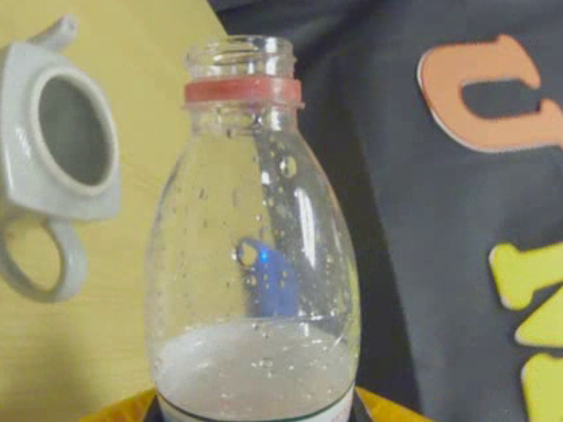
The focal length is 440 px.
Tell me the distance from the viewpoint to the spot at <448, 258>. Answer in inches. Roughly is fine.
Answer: around 25 in
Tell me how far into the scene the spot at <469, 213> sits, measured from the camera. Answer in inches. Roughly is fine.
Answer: around 26 in
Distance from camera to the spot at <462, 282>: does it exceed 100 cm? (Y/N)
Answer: N
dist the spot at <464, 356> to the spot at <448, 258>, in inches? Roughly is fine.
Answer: around 7 in
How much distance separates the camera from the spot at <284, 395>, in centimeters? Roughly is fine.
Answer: around 10 cm
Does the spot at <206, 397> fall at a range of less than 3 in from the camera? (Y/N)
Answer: N
